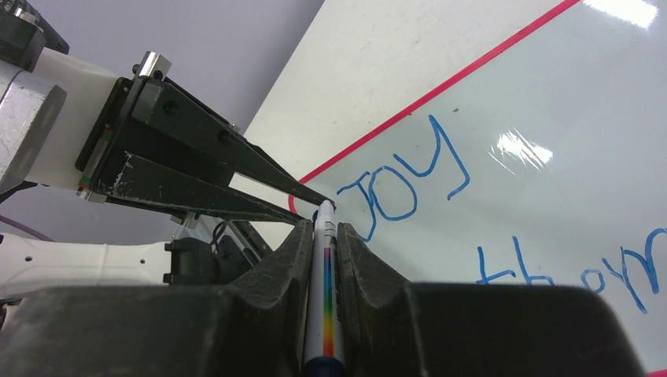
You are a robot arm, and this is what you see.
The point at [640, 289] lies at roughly 25 cm from the camera.
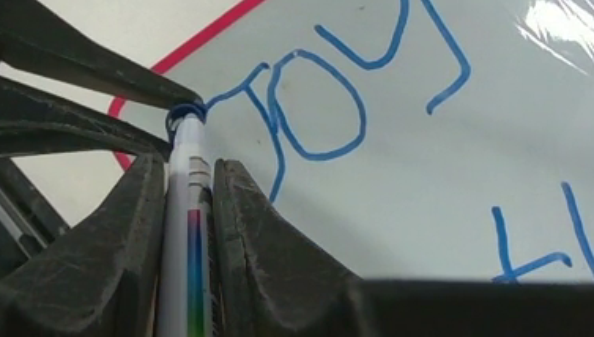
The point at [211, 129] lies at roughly 33 cm from the camera.
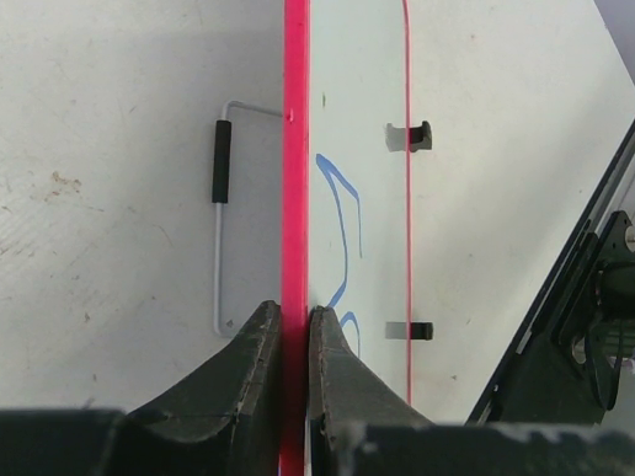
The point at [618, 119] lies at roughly 64 cm from the camera.
